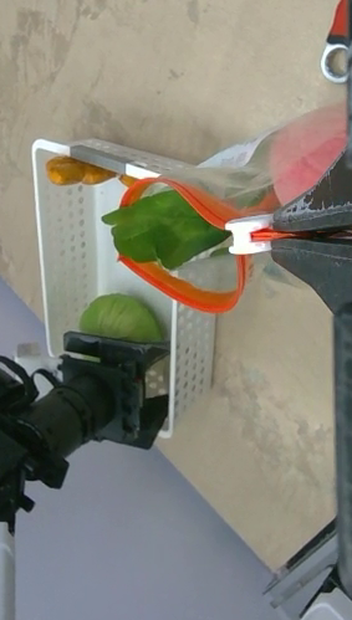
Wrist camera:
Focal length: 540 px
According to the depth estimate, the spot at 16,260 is 84.5 cm from the camera.
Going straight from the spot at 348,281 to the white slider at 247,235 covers 6.4 cm.
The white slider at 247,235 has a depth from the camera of 15.0 cm.
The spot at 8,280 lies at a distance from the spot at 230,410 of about 44.4 cm.
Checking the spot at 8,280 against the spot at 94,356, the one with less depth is the spot at 94,356.
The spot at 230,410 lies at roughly 65.0 cm from the camera.
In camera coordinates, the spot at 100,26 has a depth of 53.7 cm.
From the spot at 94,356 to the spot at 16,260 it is 35.0 cm.
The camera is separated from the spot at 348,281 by 8.8 cm.
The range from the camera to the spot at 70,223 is 63.9 cm.
